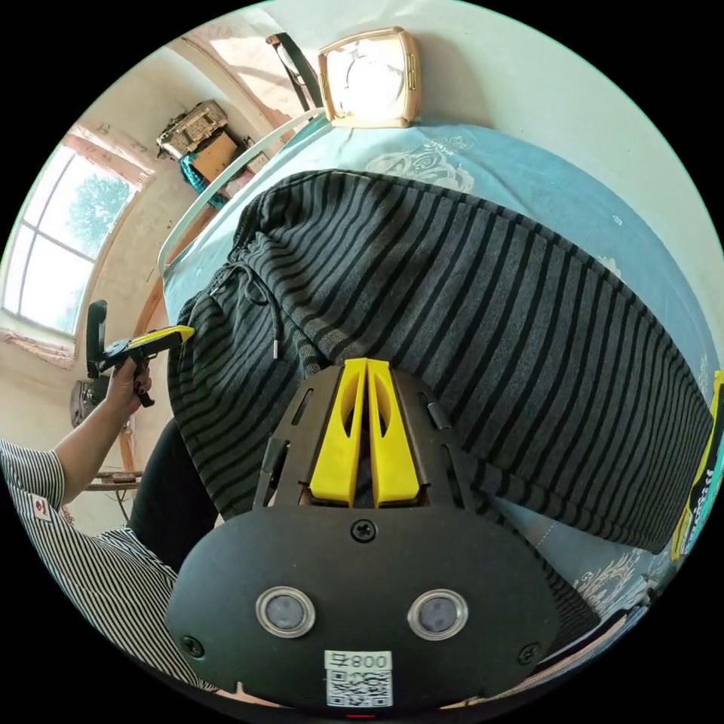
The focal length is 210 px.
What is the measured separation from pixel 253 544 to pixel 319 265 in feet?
1.073

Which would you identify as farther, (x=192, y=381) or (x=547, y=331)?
(x=192, y=381)

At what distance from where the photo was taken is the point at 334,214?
31.0 cm

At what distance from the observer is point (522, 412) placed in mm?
189

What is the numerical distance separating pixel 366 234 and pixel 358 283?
0.085 meters

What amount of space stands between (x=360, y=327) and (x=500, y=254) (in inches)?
8.31

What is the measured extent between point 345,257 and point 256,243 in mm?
225

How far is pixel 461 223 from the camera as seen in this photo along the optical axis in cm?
23.4

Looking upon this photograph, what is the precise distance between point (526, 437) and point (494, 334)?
12.1 cm

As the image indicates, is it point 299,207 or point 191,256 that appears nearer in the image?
point 299,207

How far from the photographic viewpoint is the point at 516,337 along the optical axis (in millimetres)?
204

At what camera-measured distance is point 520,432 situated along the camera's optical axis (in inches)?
7.28

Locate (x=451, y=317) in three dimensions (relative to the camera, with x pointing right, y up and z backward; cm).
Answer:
(10.4, 5.9, -22.9)

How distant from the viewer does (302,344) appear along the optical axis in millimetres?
232

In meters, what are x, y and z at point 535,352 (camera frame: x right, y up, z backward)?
(0.201, 0.018, -0.194)

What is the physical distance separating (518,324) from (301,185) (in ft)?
1.460

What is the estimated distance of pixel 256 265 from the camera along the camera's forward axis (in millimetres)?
301

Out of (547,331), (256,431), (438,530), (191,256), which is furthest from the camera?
(191,256)

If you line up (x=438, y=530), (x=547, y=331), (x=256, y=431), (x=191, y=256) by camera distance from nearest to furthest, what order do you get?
(x=438, y=530)
(x=547, y=331)
(x=256, y=431)
(x=191, y=256)

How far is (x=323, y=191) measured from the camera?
30.5 cm

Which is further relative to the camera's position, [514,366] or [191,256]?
[191,256]

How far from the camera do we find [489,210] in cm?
21.5

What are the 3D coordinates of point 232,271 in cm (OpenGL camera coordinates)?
(-25.5, 19.1, -34.3)
